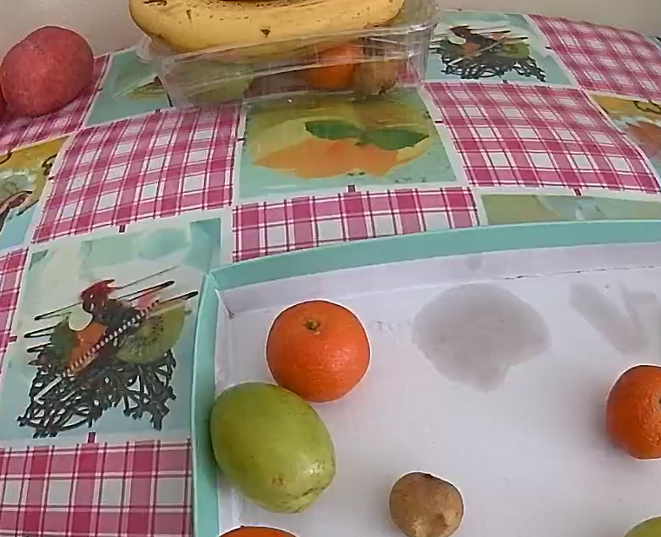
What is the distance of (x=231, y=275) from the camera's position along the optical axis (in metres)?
0.218

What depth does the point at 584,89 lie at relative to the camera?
1.153 ft

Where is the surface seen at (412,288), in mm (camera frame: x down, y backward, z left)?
(8, -235, -36)

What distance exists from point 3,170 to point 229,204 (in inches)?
7.64

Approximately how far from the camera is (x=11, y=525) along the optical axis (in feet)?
0.584

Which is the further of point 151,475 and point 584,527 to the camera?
point 151,475

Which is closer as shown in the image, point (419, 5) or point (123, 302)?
point (123, 302)

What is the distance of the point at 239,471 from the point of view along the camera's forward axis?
16.1 cm

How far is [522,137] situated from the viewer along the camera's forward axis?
29.9 centimetres

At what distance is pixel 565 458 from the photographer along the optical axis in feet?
0.599

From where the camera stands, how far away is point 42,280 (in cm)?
26.1

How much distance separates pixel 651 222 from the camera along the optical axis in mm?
223

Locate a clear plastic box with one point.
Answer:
(415,39)

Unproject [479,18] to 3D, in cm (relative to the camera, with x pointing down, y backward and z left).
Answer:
(-22.2, -41.6, -13.1)

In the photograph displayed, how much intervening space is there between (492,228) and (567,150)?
0.113m

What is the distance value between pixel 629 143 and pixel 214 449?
0.303m

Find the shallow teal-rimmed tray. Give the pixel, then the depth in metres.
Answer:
(204,378), 0.193 metres

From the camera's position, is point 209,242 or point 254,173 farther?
point 254,173

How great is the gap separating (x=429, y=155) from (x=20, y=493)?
26.5cm
